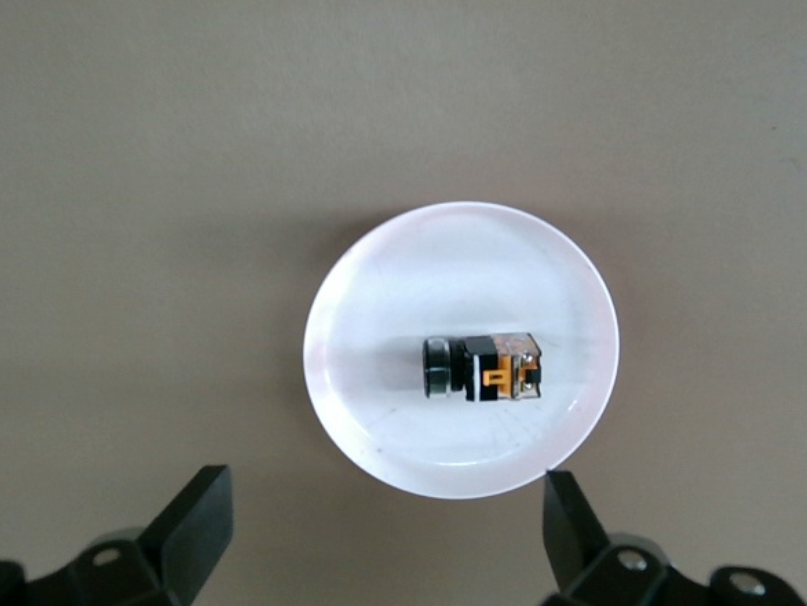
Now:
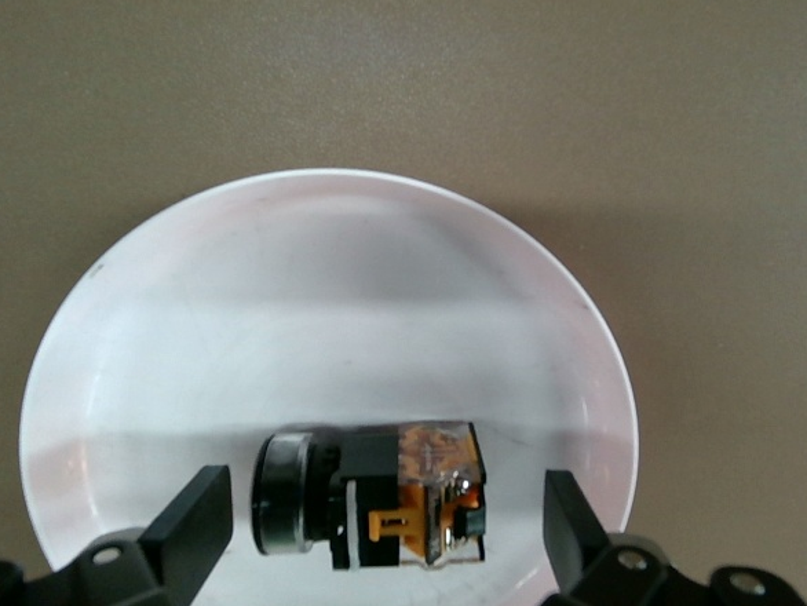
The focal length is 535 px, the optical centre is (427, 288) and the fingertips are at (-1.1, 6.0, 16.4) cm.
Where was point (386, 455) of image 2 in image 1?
[488, 345]
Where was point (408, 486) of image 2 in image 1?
[502, 358]
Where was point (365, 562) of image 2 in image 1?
[481, 398]
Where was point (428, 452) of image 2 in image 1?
[509, 345]
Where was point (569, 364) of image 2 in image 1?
[582, 301]
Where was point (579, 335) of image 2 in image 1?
[586, 285]
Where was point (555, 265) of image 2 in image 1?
[574, 247]
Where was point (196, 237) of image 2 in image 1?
[386, 240]
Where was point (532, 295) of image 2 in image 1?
[561, 263]
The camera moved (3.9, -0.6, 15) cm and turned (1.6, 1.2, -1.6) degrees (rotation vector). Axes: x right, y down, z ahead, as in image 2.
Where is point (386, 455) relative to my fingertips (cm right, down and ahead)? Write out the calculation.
In image 1: (488, 345)
Lens distortion: small
Without the rotation = (488, 345) rotated by (-1.6, -1.2, 1.6) degrees = (475, 362)
Disparity in y = 362 - 455 = -93 px
Pixels from centre = 362 - 288 = 74 px
Depth = (focal length * move down - pixels from centre * move ahead) / disparity = (535 * (-0.6) - 74 * 15) / (-93) = (-321 - 1110) / (-93) = -1431 / (-93) = 15.4 cm
Right of the camera = (x - centre x) * depth / focal length = (386 - 427) * 15.4 / 535 = -1.2 cm
Down from the camera = (y - centre y) * depth / focal length = (455 - 288) * 15.4 / 535 = 4.8 cm
From the fingertips = (right, down, depth) - fingertips = (-1.2, 4.8, 15.4) - (-1.1, 6.0, 16.4) = (-0.1, -1.2, -1.0) cm
Between the fingers? maybe
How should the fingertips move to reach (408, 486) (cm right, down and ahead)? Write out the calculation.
In image 1: (502, 358)
Lens distortion: small
Without the rotation = (502, 358) rotated by (-1.6, -1.2, 1.6) degrees = (489, 375)
Disparity in y = 375 - 486 = -111 px
Pixels from centre = 375 - 288 = 87 px
Depth = (focal length * move down - pixels from centre * move ahead) / disparity = (535 * (-0.6) - 87 * 15) / (-111) = (-321 - 1305) / (-111) = -1626 / (-111) = 14.6 cm
Right of the camera = (x - centre x) * depth / focal length = (408 - 427) * 14.6 / 535 = -0.5 cm
Down from the camera = (y - centre y) * depth / focal length = (486 - 288) * 14.6 / 535 = 5.4 cm
From the fingertips = (right, down, depth) - fingertips = (-0.5, 5.4, 14.6) - (-1.1, 6.0, 16.4) = (0.6, -0.6, -1.8) cm
Between the fingers? yes
